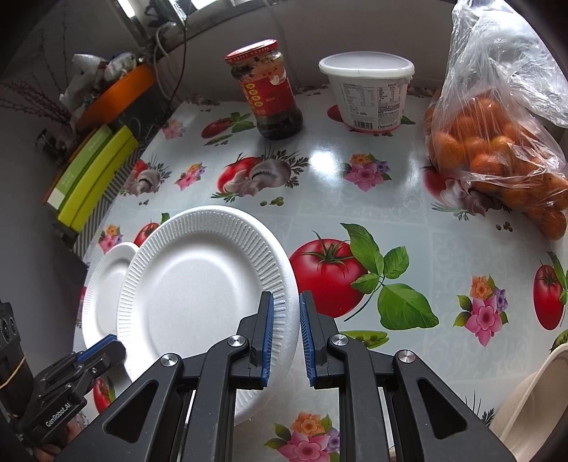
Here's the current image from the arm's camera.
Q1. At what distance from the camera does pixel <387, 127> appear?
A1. 226 mm.

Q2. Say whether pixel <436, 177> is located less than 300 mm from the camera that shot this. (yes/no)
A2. Yes.

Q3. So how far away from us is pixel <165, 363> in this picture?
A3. 62 mm.

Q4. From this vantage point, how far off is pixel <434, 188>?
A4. 175 mm.

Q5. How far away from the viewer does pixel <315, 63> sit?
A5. 322 mm.

